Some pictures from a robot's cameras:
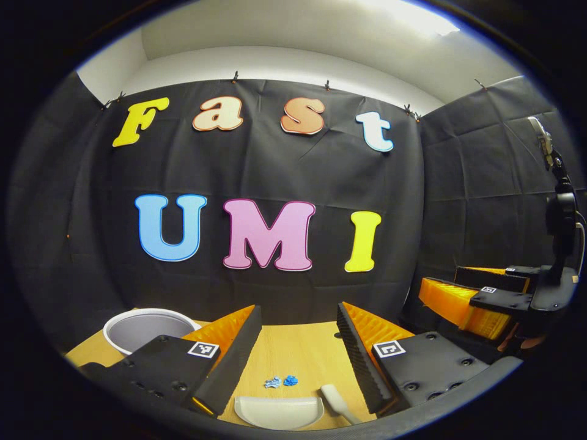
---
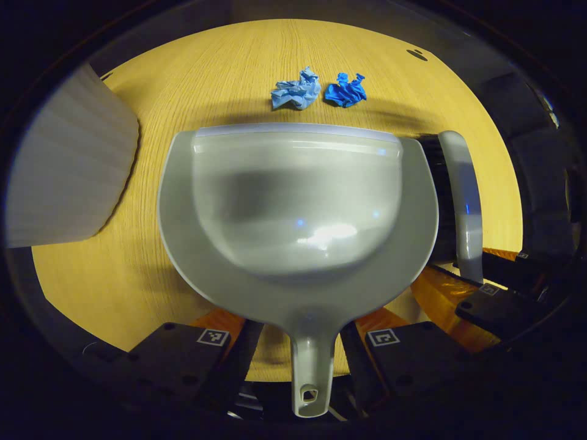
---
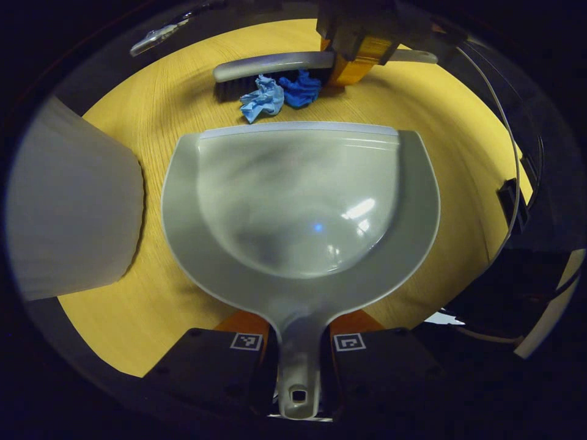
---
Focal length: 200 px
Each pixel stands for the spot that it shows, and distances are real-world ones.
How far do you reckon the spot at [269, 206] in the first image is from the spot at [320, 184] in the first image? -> 18.6cm
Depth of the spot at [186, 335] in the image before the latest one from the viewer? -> 6.8cm
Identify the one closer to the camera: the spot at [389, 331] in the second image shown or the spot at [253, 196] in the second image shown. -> The spot at [389, 331] in the second image shown
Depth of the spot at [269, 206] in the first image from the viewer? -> 59.7cm
